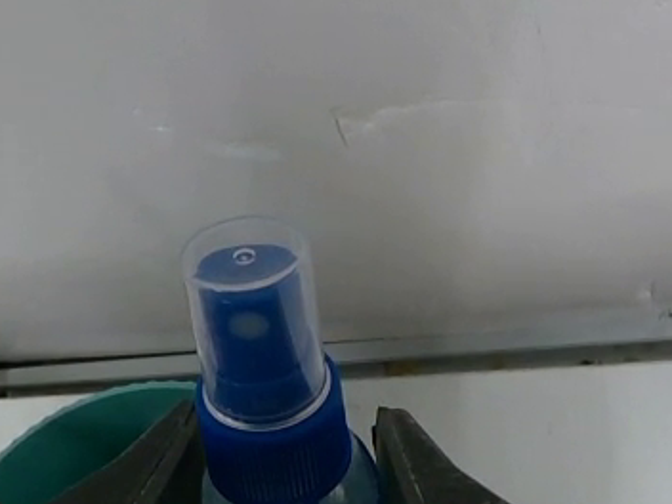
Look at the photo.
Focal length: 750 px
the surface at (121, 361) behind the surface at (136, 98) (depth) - 15.7 cm
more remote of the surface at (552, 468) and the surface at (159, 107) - the surface at (552, 468)
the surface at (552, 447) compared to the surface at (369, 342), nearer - the surface at (552, 447)
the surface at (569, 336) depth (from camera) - 27.9 cm
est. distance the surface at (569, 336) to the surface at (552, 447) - 4.6 cm
